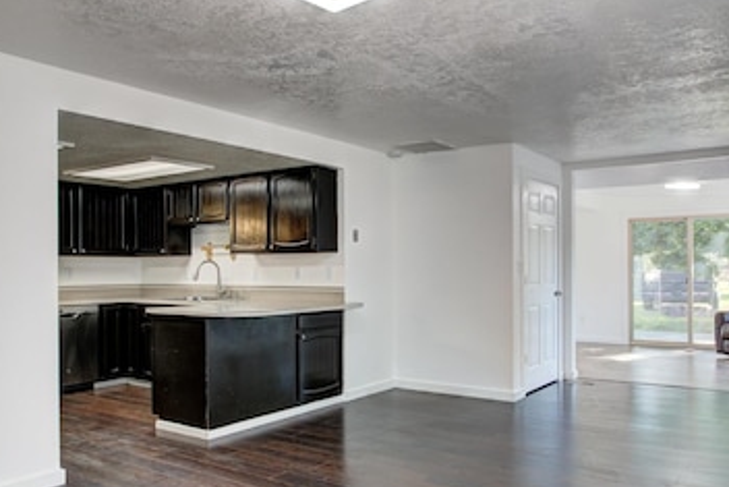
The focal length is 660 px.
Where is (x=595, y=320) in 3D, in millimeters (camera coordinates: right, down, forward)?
(3722, 1244, 10525)

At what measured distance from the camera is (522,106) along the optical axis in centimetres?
451

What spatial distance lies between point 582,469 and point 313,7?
9.60 feet

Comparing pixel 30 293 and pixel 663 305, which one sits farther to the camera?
pixel 663 305

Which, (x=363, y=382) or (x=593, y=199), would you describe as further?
(x=593, y=199)

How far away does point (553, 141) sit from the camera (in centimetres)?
579

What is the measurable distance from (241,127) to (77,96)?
1.29 meters

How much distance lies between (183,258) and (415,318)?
8.82ft

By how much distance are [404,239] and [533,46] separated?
329 centimetres

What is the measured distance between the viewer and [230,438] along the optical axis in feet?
15.0

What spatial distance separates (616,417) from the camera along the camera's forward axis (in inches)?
202

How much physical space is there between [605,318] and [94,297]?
758 cm

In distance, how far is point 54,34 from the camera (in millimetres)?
3115

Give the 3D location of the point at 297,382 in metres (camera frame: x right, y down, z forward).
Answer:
(-0.54, 1.12, 5.25)

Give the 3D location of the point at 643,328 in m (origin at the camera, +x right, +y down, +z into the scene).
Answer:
(4.36, 1.34, 10.21)

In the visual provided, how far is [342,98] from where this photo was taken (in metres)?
4.32

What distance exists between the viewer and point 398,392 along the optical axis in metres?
6.15

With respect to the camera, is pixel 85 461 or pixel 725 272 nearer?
pixel 85 461

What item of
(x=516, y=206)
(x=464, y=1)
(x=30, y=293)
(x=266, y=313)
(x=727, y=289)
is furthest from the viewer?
(x=727, y=289)

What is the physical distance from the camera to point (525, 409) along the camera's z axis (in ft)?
17.8

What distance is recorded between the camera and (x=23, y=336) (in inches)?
136

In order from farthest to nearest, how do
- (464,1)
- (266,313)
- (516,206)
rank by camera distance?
1. (516,206)
2. (266,313)
3. (464,1)

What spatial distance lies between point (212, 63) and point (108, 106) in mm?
778
